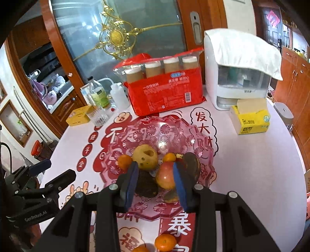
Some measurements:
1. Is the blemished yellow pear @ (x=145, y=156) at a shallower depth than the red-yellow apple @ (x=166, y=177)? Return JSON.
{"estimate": false}
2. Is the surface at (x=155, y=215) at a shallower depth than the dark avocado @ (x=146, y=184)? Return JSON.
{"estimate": true}
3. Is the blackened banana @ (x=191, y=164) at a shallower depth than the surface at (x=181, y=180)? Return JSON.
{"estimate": false}
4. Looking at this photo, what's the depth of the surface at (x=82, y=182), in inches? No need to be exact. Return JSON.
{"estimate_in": 13}
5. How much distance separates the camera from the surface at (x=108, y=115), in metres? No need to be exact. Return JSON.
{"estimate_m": 0.55}
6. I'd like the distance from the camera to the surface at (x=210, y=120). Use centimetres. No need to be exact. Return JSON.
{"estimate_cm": 39}
